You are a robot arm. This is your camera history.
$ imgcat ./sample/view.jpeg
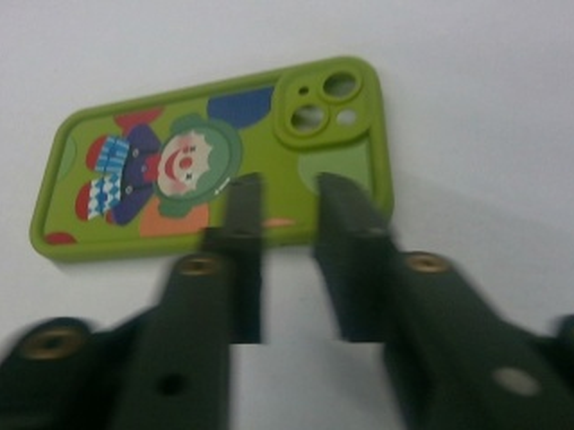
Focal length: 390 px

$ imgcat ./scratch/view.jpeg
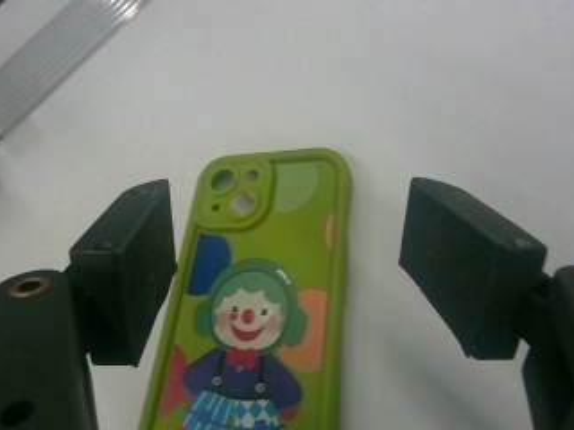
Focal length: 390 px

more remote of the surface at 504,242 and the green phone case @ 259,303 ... green phone case @ 259,303
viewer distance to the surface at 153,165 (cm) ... 22.5
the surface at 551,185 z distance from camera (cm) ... 15.5
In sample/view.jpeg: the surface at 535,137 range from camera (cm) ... 13.6
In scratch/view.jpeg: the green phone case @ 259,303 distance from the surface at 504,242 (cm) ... 10.2
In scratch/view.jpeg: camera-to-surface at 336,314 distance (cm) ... 14.6
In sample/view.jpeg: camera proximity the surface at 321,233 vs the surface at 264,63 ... surface at 321,233
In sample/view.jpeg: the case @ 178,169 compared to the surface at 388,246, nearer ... surface at 388,246
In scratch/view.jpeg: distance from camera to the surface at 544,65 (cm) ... 17.9
